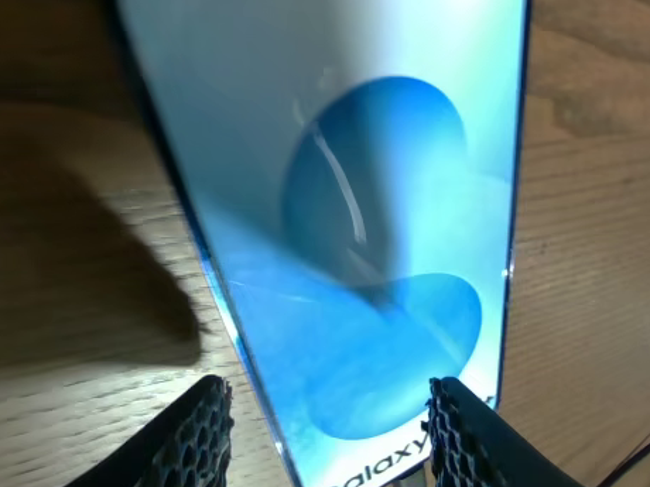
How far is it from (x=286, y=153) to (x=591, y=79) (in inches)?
3.62

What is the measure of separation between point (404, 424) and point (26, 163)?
12.1cm

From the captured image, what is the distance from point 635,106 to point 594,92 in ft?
0.075

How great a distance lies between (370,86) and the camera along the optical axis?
0.271ft

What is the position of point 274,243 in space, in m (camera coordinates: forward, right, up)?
(0.089, -0.010, 0.000)

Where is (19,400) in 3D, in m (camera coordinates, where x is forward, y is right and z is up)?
(0.086, -0.057, -0.029)

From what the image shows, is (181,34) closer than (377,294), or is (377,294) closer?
(181,34)

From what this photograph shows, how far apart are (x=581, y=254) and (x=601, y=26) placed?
0.253ft

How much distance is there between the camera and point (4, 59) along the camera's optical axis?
0.063 meters

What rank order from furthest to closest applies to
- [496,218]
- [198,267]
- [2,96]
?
[496,218] > [198,267] > [2,96]

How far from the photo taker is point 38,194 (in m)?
0.072

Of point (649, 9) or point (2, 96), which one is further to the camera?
point (649, 9)

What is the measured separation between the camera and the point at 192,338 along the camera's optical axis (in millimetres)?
98

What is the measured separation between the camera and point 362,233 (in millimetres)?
97

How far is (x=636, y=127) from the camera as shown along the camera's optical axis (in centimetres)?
14.1

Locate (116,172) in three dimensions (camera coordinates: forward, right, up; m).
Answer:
(0.076, -0.034, 0.012)

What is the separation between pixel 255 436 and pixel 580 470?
0.814 feet

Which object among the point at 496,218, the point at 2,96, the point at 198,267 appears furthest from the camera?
the point at 496,218

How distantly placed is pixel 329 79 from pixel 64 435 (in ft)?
0.288

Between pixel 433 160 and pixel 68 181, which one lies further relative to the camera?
pixel 433 160

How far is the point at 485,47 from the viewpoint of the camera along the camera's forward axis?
0.089 meters

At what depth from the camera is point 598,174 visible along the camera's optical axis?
0.143m

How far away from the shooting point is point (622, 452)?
0.301 m
